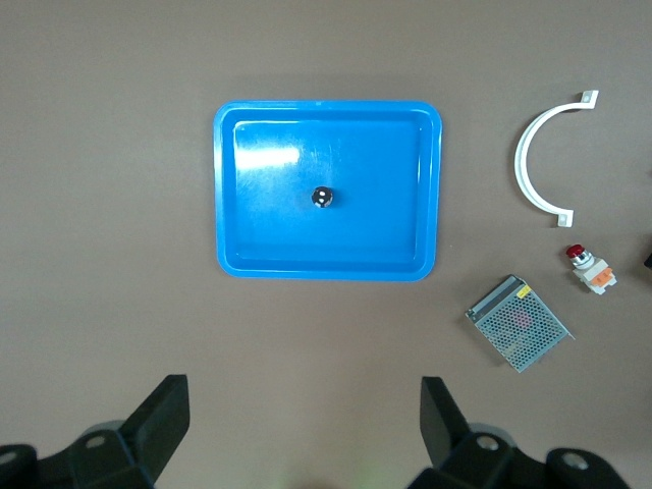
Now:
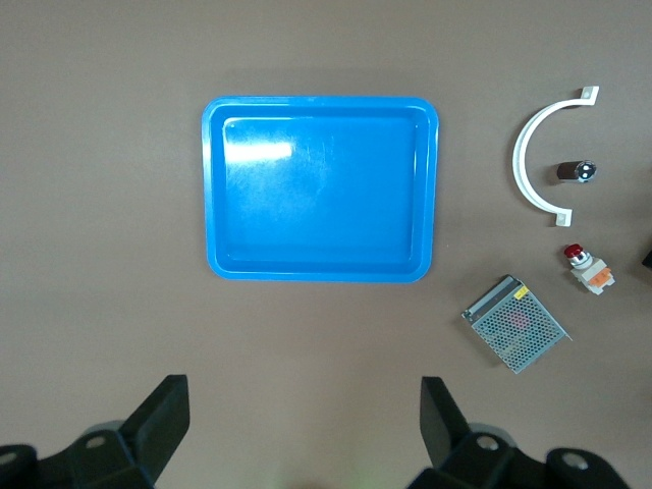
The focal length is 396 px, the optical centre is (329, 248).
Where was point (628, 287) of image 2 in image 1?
[629, 287]
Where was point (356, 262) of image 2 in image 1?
[361, 261]
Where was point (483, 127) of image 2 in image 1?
[485, 130]
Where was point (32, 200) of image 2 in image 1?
[49, 200]
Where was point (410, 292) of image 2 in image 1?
[414, 291]
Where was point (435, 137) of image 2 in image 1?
[438, 139]
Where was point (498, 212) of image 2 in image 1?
[501, 213]
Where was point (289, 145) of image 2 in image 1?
[297, 147]
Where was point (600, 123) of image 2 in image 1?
[600, 126]
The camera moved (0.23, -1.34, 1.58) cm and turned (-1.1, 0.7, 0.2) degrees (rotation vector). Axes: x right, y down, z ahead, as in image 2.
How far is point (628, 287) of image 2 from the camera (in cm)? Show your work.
Match in image 1: (629, 287)
Lens distortion: small
Without the rotation = (629, 287) rotated by (1.1, -0.7, -0.2) degrees = (621, 278)
Disparity in y = 278 − 287 = -9 px, too small to triangulate
Estimated depth ≈ 61.6 cm
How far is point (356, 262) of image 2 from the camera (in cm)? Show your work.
Match in image 1: (361, 261)
Lens distortion: small
Without the rotation = (361, 261) rotated by (1.1, -0.7, -0.2) degrees = (356, 253)
Disparity in y = 253 − 262 = -9 px, too small to triangulate
Estimated depth ≈ 61.7 cm
